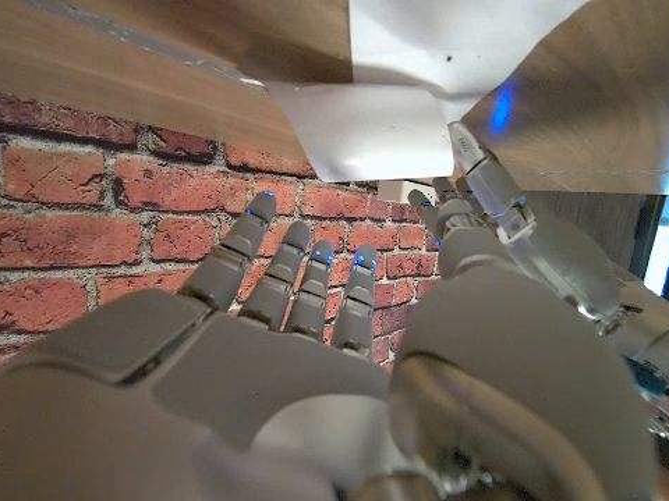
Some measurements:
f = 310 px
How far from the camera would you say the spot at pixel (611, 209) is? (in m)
1.410 metres.
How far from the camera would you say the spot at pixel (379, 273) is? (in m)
0.764 metres.
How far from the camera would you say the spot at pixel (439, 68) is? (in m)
0.164 metres.
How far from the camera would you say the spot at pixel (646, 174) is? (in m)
0.369 metres.
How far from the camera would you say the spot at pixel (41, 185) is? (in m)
0.341 metres.
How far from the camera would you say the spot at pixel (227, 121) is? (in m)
0.329 metres.
